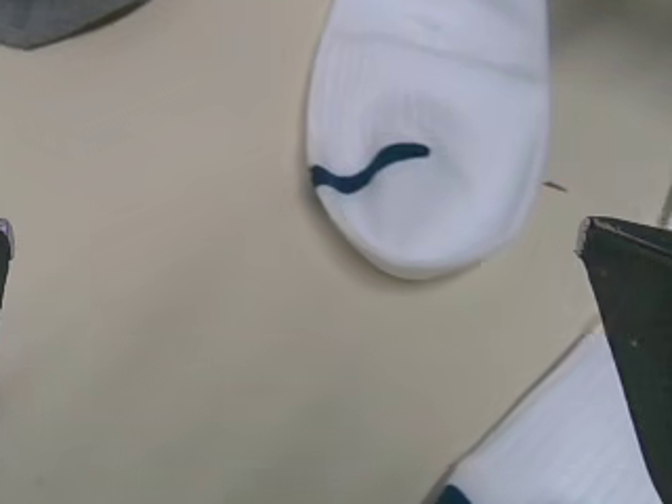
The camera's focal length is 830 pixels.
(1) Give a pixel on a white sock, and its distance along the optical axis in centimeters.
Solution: x=427, y=114, 28.2 cm
